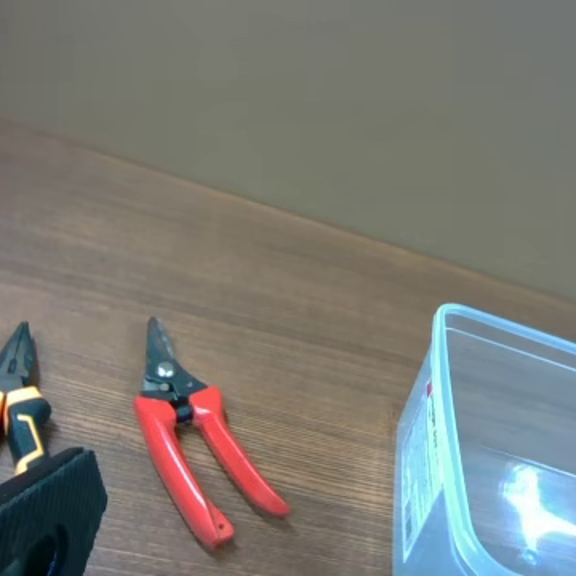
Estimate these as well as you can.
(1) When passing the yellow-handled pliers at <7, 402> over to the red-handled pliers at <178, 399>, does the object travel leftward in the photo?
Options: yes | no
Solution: no
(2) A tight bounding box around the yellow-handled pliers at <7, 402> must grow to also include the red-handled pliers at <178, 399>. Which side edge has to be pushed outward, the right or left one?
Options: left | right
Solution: right
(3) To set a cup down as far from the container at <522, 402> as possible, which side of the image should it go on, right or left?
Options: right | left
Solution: left
